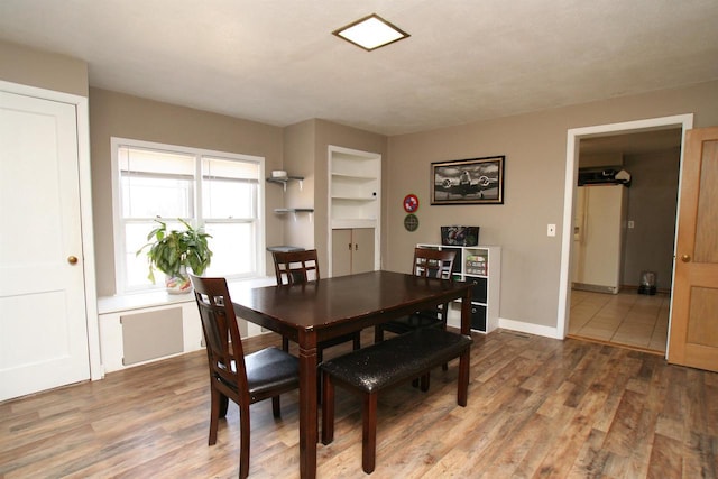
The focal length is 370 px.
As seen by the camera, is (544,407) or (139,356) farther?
(139,356)

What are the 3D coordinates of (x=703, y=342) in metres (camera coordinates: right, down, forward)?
(2.85, 0.85, 3.02)

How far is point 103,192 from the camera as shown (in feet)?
10.9

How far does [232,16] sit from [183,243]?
6.80ft

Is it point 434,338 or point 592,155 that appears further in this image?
point 592,155

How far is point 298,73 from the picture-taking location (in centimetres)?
286

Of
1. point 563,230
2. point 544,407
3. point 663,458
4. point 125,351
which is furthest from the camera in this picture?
point 563,230

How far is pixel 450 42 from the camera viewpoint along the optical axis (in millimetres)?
2338

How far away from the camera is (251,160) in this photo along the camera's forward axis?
4.31m

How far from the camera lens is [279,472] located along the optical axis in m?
1.83

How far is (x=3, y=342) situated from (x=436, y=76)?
3676mm

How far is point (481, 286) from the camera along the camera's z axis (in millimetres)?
4059

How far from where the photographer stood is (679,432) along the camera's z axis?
217 cm

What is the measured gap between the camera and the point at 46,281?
263 cm

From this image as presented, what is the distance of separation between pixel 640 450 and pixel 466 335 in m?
1.09

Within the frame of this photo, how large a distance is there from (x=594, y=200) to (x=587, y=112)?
3.28 m

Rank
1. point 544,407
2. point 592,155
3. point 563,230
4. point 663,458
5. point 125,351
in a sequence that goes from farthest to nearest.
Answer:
point 592,155, point 563,230, point 125,351, point 544,407, point 663,458

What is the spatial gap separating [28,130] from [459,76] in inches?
124

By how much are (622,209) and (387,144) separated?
4.17 meters

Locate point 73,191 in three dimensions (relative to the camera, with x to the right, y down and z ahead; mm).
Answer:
(-2104, -356, 2697)

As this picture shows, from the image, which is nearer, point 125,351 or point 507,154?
point 125,351

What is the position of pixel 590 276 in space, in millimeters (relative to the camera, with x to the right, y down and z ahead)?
(3995, 639, 6312)

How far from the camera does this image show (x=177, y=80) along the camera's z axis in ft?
9.86
